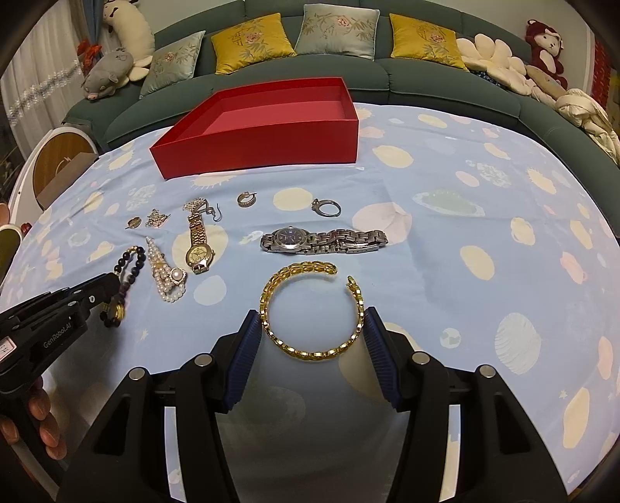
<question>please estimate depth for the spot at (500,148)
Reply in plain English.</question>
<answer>Around 26.6 cm.</answer>
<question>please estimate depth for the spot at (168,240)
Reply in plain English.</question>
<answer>Around 19.0 cm.</answer>
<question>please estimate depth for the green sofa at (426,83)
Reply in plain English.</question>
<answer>Around 67.4 cm.</answer>
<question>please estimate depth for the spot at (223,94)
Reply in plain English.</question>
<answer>Around 36.5 cm.</answer>
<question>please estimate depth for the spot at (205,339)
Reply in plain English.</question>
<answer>Around 13.3 cm.</answer>
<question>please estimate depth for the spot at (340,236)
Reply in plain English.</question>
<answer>Around 17.1 cm.</answer>
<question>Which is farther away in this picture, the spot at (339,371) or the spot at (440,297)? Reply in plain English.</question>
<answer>The farther one is the spot at (440,297).</answer>
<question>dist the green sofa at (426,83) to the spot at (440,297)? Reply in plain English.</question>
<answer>Close to 94.2 cm.</answer>
